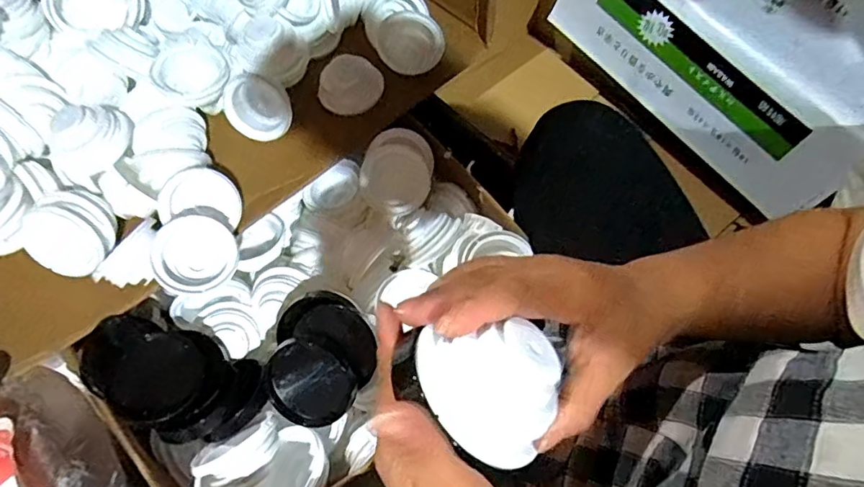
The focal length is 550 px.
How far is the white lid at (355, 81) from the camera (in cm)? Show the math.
Edge pixels: (318, 85), (384, 85)
Physical size ≈ 8.3 cm
Apparent size = 384 − 318 = 66 px
Depth = focal length × physical size / apparent size = 550 × 8.3 / 66 = 69.2 cm
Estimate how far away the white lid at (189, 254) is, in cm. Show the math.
Edge pixels: (150, 254), (238, 254)
Physical size ≈ 9.0 cm
Apparent size = 238 − 150 = 88 px
Depth = focal length × physical size / apparent size = 550 × 9.0 / 88 = 56.2 cm
